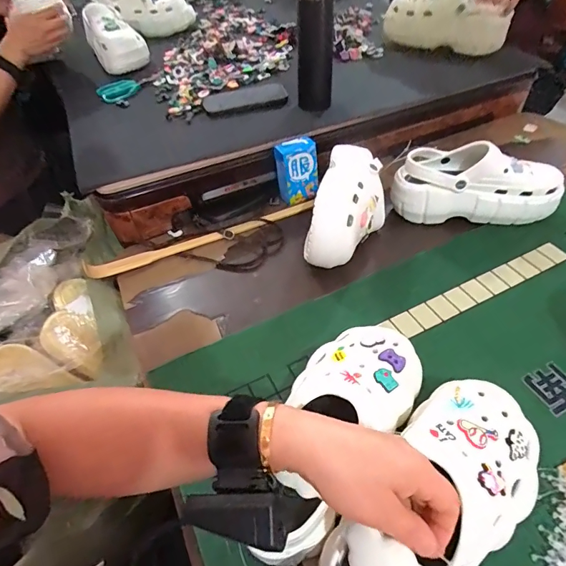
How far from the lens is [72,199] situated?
744mm

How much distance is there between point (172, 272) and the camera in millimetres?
657

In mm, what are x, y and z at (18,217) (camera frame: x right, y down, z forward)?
(-637, -159, 960)

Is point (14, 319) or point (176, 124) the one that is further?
point (176, 124)

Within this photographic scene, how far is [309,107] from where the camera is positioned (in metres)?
0.763

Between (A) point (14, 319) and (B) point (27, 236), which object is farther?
(B) point (27, 236)

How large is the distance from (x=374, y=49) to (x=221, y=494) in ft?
3.293

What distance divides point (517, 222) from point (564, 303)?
0.172 metres

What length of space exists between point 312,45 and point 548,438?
0.675 meters

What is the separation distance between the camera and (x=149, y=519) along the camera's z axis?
60.1 cm

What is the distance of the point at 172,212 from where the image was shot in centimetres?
71.4

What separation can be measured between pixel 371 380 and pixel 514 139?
2.351 feet

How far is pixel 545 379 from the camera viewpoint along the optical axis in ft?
1.567

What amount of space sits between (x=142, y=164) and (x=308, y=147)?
12.59 inches

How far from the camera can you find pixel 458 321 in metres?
0.544

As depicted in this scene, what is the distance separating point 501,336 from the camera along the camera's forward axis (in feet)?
1.705

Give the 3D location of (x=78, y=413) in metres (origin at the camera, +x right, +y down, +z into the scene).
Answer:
(-0.154, 0.099, 0.299)

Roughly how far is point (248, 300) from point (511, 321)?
36.5cm

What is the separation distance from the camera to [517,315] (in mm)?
540

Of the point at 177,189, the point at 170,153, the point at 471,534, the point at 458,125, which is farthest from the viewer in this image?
the point at 458,125

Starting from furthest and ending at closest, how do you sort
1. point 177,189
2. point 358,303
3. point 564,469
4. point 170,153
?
point 170,153, point 177,189, point 358,303, point 564,469

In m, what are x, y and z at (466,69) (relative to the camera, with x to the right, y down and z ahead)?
(0.401, -0.468, 0.880)

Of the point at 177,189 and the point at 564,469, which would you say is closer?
the point at 564,469
